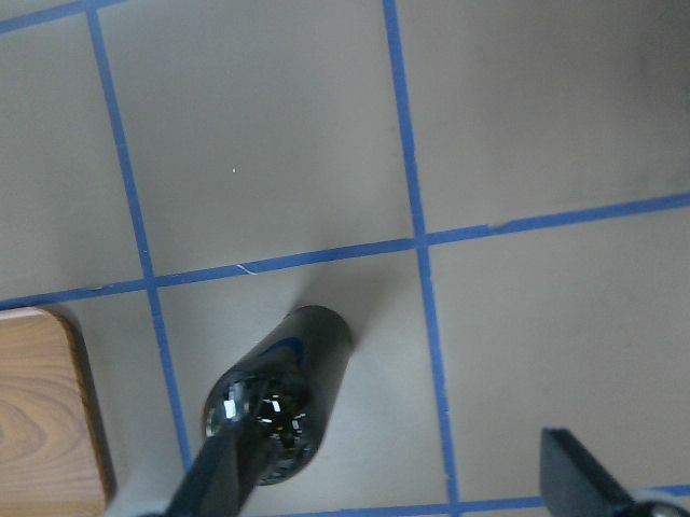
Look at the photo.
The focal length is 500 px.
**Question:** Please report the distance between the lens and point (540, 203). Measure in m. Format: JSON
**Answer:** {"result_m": 0.393}

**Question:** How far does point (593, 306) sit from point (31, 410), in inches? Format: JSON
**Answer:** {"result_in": 20.5}

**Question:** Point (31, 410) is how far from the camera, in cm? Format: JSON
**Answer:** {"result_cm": 47.9}

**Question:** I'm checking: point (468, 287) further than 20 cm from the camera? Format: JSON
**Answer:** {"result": true}

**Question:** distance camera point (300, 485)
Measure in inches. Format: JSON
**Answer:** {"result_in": 18.0}

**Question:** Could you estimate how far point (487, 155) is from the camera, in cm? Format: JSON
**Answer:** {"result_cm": 39.2}

